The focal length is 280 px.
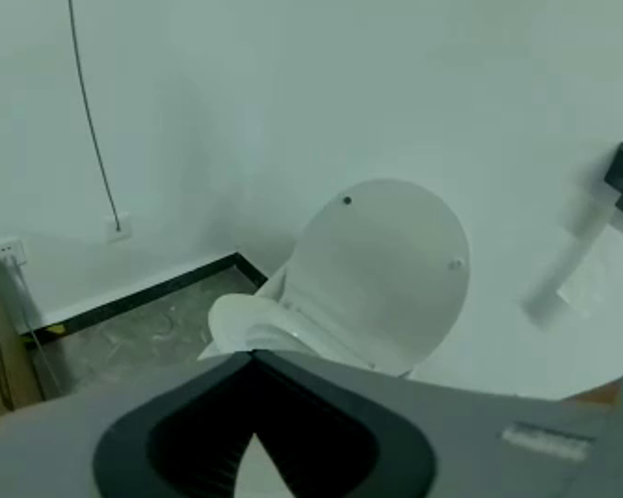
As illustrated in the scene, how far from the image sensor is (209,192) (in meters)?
0.98

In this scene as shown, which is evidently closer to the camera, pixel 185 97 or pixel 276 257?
pixel 185 97

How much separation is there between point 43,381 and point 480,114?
1474 mm

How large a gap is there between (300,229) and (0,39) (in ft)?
3.43

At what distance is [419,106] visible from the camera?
706mm

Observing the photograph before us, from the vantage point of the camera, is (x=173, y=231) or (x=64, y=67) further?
(x=173, y=231)

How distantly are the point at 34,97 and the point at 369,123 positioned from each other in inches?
34.52

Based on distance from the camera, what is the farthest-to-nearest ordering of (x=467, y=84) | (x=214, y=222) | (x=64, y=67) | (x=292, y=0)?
(x=214, y=222) → (x=292, y=0) → (x=467, y=84) → (x=64, y=67)

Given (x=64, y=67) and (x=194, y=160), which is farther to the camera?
(x=194, y=160)

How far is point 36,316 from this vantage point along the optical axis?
2.096 ft

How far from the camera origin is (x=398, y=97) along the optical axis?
2.371ft

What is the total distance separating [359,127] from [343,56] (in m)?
0.22

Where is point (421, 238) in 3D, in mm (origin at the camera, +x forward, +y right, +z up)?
(553, 214, 18)

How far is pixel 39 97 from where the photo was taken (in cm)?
37.0

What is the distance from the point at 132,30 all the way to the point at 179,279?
0.94 m

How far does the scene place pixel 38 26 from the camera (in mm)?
282

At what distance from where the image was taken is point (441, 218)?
0.53 metres

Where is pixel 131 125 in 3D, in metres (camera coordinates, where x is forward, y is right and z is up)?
(0.594, -0.466, 0.329)

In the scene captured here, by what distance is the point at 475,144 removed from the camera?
669 mm

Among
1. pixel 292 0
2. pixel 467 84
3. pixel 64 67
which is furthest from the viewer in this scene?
pixel 292 0

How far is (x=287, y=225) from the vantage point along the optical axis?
110.1cm

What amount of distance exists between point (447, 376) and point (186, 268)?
1.07 meters

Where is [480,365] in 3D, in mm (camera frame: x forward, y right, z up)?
(848, 544, -367)
